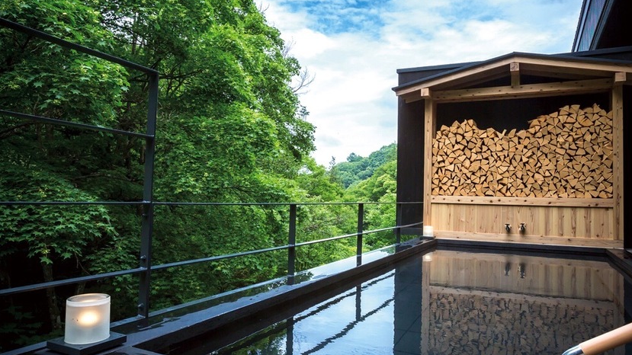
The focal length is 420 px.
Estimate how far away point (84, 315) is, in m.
1.45
